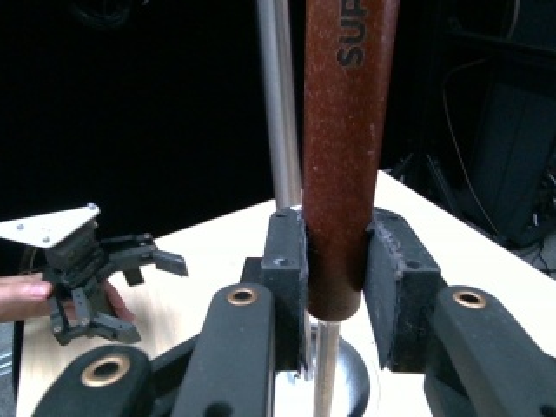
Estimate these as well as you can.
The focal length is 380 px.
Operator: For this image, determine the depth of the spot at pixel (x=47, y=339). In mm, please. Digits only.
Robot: 451
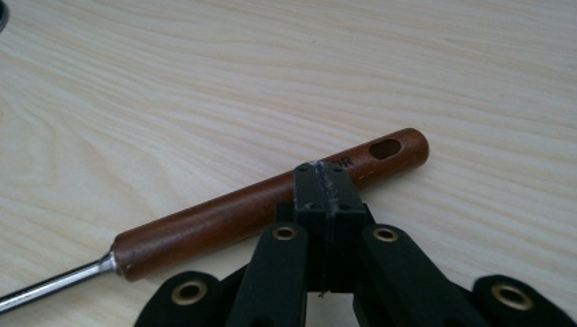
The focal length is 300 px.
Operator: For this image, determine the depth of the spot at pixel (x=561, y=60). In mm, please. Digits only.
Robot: 175
